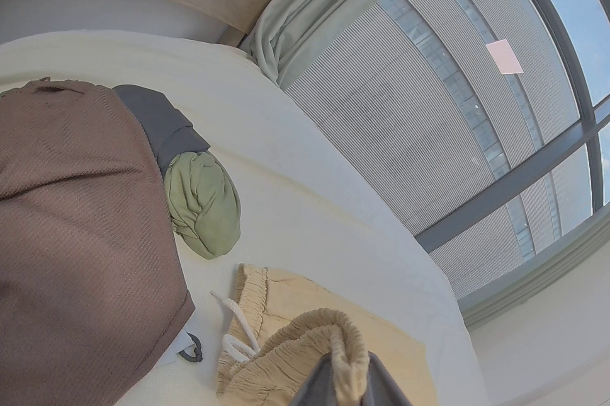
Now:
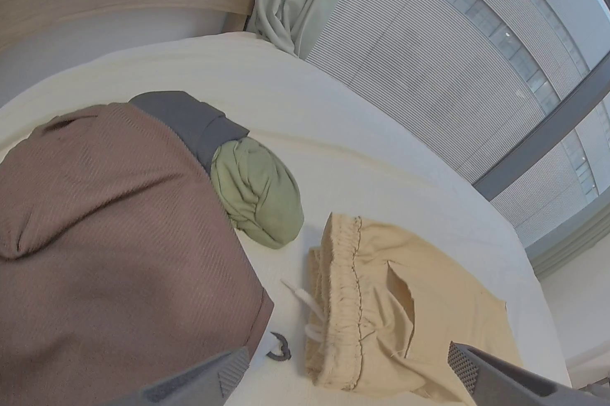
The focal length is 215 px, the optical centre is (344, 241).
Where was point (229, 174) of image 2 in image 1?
[181, 181]
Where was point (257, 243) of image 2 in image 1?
[191, 250]
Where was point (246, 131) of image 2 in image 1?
[207, 145]
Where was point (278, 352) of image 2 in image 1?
[191, 353]
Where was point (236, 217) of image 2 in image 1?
[178, 222]
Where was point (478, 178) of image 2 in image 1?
[421, 231]
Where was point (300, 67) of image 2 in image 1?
[278, 96]
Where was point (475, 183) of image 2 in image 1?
[418, 235]
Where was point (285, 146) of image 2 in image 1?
[240, 168]
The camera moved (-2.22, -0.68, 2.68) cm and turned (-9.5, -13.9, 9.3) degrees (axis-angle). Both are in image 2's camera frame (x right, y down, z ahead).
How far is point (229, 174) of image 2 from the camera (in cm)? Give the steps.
In image 1: (181, 181)
Lens distortion: too large to triangulate
Depth: about 18.7 cm
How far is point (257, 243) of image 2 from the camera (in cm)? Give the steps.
In image 1: (191, 250)
Lens distortion: too large to triangulate
Depth: about 21.0 cm
